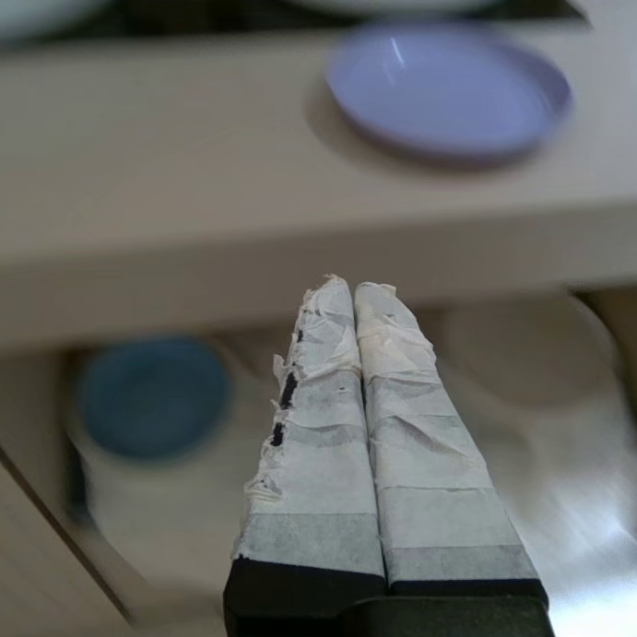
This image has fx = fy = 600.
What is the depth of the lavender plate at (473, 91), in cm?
47.9
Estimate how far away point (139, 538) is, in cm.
73.0
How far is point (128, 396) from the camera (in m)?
0.777
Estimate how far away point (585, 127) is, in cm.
49.0
